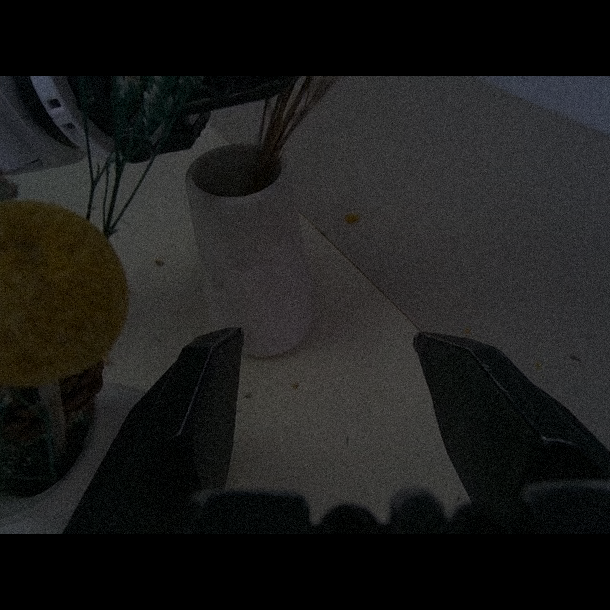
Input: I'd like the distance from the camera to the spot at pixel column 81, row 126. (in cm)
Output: 15.2 centimetres
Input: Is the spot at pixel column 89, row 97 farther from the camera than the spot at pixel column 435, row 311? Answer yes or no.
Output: no
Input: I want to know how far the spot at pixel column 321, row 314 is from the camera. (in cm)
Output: 32.5 centimetres
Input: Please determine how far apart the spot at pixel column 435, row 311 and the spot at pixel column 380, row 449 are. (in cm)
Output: 13.3 centimetres
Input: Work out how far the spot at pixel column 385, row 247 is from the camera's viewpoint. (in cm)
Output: 37.5 centimetres
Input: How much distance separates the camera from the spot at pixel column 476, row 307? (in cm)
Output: 32.9 centimetres
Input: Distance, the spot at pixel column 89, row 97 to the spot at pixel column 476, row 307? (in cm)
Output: 31.0 centimetres
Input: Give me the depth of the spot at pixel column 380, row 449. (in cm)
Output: 25.6 centimetres
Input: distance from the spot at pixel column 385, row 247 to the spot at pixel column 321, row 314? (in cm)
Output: 10.5 centimetres
